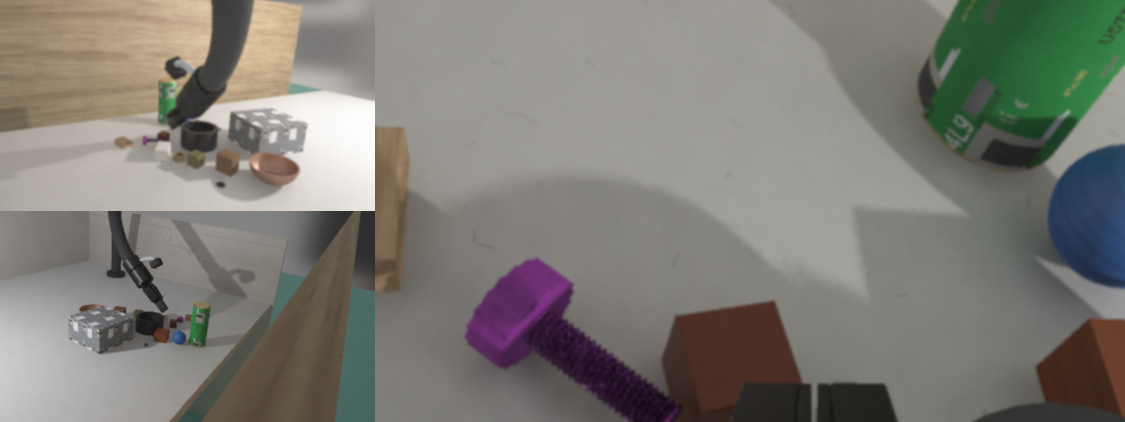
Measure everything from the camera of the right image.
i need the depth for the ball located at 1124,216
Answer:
22.3 cm.
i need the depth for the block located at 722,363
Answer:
18.5 cm.
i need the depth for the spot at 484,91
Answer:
24.4 cm.
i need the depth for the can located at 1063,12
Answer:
21.8 cm.
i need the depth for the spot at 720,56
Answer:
27.4 cm.
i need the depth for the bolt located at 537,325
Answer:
19.0 cm.
